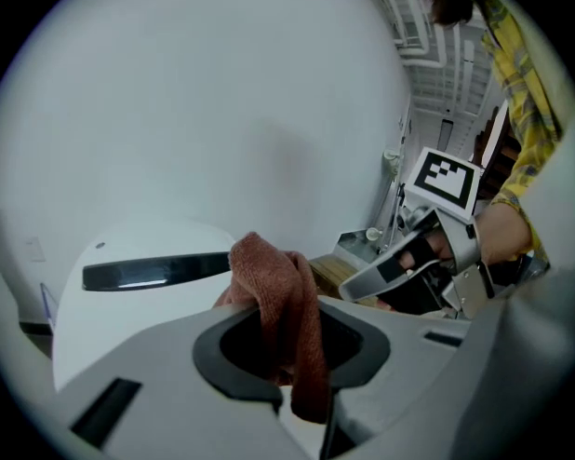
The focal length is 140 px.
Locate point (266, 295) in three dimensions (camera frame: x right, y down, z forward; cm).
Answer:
(-1.2, 3.9, 7.7)

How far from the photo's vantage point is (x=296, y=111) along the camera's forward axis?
0.430 meters

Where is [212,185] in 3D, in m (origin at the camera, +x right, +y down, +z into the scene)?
(-0.224, -0.132, 0.381)

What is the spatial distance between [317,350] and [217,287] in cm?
21.7

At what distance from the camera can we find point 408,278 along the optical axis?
9.4 cm

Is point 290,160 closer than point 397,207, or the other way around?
point 290,160

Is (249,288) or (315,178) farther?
(315,178)

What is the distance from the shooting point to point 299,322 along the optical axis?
3.09 inches

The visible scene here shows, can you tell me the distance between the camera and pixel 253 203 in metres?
0.500

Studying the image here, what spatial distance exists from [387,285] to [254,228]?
50.2 centimetres

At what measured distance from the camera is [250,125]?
36.6 centimetres

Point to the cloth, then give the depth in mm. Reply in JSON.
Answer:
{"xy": [280, 309], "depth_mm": 77}

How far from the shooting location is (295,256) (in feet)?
0.363

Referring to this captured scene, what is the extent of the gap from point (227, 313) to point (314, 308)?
52mm

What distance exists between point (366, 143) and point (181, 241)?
1.142 m

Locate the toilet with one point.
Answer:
[142, 281]

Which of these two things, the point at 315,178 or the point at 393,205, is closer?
the point at 315,178

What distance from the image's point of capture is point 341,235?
1.134m

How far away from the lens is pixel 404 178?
105.8 centimetres
